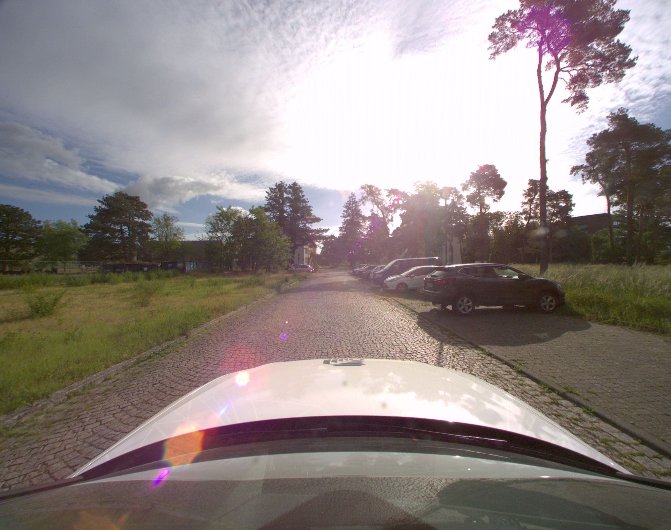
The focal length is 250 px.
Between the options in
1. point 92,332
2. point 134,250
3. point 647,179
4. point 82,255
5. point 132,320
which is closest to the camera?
point 92,332

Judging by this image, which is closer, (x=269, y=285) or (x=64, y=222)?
(x=269, y=285)

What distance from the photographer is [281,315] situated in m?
7.71

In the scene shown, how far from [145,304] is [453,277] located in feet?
36.2

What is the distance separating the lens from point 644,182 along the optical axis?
1211 inches

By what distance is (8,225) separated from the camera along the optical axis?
62439 millimetres

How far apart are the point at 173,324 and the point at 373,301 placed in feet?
22.5

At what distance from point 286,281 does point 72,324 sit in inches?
539

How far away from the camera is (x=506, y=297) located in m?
7.67

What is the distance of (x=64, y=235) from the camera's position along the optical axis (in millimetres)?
58332

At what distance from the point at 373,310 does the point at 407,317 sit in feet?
3.81

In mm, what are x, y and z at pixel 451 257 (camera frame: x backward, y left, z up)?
(-77136, -34343, 1744)

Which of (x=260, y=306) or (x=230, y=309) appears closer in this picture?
(x=230, y=309)

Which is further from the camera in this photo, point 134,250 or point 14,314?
point 134,250

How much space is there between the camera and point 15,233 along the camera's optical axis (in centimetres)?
5958

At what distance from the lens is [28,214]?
63.0 meters

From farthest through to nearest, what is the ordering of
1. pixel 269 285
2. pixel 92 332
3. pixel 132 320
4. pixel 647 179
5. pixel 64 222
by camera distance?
1. pixel 64 222
2. pixel 647 179
3. pixel 269 285
4. pixel 132 320
5. pixel 92 332

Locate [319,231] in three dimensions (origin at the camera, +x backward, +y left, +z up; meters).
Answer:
(-59.90, 4.96, 7.64)

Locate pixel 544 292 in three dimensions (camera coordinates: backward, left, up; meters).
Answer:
(-7.81, -6.34, -0.87)

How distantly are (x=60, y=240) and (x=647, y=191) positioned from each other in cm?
11107

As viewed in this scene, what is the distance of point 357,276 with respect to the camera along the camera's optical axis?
32362 mm

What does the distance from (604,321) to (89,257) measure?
252 ft

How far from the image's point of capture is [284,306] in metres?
9.36
